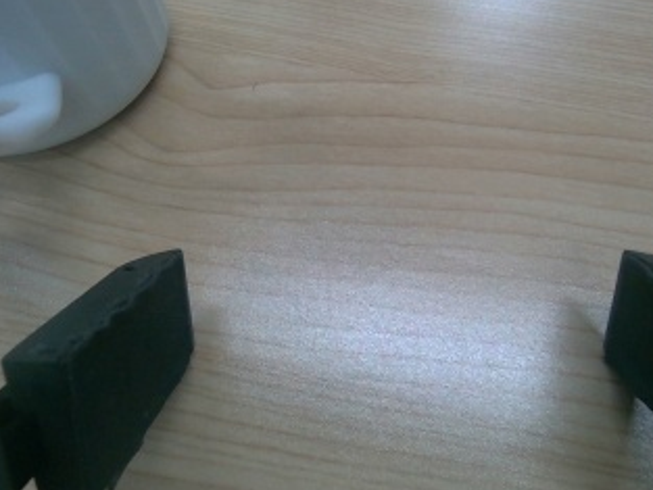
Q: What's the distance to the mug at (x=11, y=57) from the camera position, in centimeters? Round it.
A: 10 centimeters
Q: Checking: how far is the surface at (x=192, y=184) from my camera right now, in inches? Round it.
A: 5 inches
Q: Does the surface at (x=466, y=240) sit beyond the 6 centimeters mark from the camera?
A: yes
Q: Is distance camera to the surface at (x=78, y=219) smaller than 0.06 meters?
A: no
